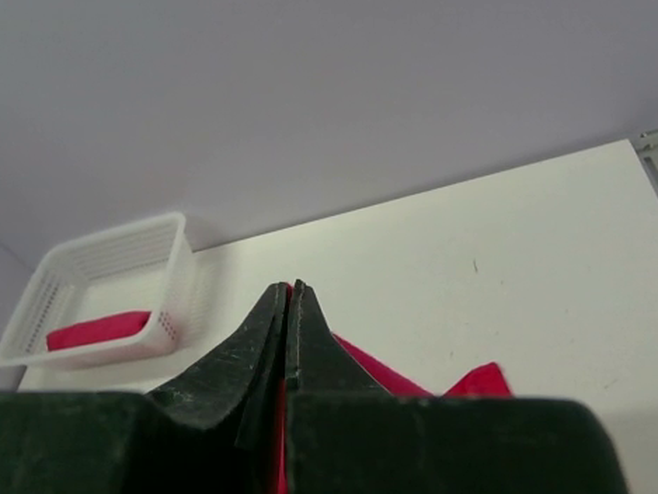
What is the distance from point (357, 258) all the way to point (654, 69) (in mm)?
481

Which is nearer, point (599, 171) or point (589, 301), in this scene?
point (589, 301)

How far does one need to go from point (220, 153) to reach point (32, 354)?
20.00 inches

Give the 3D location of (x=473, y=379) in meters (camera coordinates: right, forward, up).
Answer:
(0.174, 0.674, -0.159)

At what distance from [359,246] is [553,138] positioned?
0.331 m

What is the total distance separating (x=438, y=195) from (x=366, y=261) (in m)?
0.158

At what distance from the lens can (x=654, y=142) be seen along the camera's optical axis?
790 mm

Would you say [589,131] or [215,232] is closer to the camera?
[589,131]

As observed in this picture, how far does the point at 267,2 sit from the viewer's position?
0.665m

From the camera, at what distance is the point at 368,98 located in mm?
772

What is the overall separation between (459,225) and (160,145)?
47.4 centimetres

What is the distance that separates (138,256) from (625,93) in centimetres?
84.8

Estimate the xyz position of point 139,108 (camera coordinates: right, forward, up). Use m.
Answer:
(-0.278, 0.793, 0.203)

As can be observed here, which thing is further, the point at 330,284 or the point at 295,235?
the point at 295,235

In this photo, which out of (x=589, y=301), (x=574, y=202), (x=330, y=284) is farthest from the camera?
(x=330, y=284)

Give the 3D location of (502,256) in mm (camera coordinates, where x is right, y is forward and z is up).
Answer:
(239, 768, -12)

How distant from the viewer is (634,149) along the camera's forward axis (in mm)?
796

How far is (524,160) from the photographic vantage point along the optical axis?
0.850 metres

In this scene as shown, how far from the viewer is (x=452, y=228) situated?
83.4cm

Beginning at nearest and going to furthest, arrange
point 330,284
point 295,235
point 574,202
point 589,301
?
point 589,301 < point 574,202 < point 330,284 < point 295,235

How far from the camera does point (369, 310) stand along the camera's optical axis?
0.802 meters

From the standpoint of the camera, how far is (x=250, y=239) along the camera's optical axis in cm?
100.4

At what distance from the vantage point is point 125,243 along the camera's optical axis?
101.7 cm
